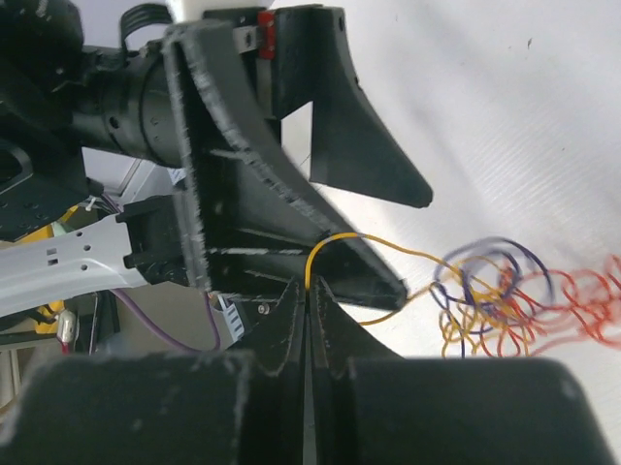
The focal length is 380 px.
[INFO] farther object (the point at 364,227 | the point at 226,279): the point at 364,227
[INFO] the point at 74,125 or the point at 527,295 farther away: the point at 527,295
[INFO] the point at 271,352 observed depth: 0.08 m
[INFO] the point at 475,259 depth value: 0.31 m
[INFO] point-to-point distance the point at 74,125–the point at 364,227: 0.26 m
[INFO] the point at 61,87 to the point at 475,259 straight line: 0.30 m
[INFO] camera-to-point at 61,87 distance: 0.18 m
